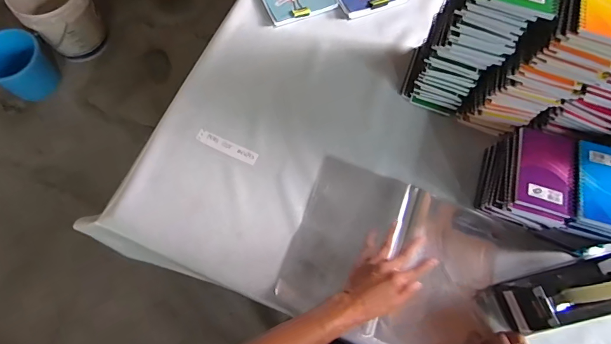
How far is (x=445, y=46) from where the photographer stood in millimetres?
590

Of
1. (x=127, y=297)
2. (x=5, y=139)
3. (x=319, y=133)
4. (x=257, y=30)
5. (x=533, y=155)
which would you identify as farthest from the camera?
(x=5, y=139)

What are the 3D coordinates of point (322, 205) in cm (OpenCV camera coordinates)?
(2.9, 5.8, 67.3)

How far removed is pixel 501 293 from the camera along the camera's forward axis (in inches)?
24.68

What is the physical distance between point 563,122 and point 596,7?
0.225 metres

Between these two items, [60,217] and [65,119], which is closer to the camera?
[60,217]

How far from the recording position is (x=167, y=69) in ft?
5.691

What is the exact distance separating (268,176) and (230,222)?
0.346 feet

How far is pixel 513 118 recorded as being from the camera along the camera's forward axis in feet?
2.274

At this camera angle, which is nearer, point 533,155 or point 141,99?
point 533,155

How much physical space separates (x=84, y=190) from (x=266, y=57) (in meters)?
1.153

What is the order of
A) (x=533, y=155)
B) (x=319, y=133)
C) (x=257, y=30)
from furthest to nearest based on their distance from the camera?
1. (x=257, y=30)
2. (x=319, y=133)
3. (x=533, y=155)

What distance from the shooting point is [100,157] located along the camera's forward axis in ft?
5.015

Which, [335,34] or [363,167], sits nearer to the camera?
[363,167]

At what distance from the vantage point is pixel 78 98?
1.696 meters

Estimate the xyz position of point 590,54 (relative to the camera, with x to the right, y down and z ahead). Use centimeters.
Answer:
(37.4, -15.6, 50.1)

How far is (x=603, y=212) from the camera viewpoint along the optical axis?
23.01 inches

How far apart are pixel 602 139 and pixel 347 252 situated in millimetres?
473

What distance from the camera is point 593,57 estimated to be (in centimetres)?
50.5

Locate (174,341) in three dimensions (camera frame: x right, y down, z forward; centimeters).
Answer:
(-48.7, 62.5, 141.1)

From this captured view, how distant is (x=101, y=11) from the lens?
7.555 feet

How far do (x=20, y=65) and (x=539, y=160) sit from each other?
1.887m

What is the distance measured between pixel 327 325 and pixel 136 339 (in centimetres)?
115.9
